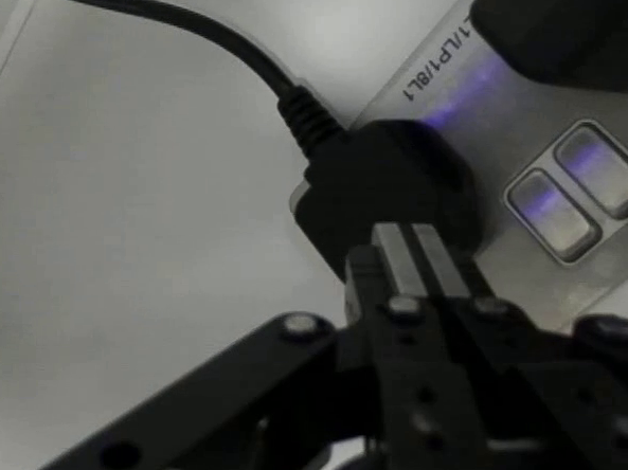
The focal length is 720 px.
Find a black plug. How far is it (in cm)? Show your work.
Position in the image: (388, 176)
Endpoints: (300, 186), (457, 155)
Apparent size = √((457 − 300)² + (186 − 155)²) = 160 px
Physical size ≈ 4.7 cm
Depth = focal length × physical size ÷ apparent size = 720 × 4.7 ÷ 160 = 21.1 cm
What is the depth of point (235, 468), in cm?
10.2
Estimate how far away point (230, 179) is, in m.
0.269
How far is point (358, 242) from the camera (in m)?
0.209
